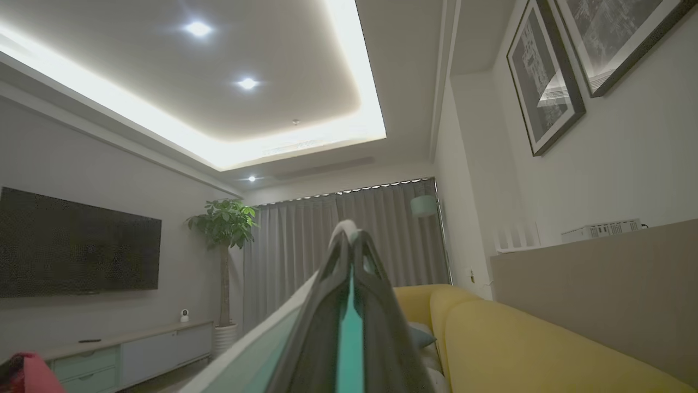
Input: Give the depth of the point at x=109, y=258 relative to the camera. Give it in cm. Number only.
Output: 225.0
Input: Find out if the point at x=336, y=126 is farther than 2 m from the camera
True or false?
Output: True.
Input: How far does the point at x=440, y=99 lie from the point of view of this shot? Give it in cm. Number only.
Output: 232.5
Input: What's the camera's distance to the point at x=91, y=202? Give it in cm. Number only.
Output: 225.0
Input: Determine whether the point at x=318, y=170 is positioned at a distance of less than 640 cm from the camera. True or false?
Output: True.
